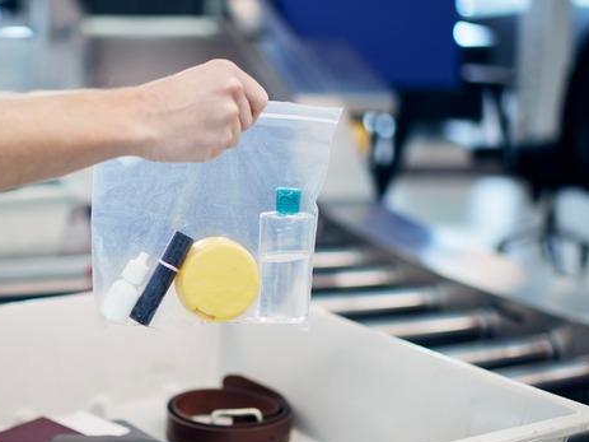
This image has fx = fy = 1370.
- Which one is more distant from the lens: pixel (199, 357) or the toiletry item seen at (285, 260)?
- That's pixel (199, 357).
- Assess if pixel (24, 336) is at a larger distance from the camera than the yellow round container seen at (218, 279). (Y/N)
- Y
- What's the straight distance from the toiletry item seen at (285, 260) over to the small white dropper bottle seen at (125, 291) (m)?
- I'd say 0.160 meters.
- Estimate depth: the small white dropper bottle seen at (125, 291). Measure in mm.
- 1215 millimeters from the camera.
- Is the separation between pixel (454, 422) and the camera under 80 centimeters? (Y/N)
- N
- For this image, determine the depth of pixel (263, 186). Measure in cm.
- I'd say 127.6 centimeters.
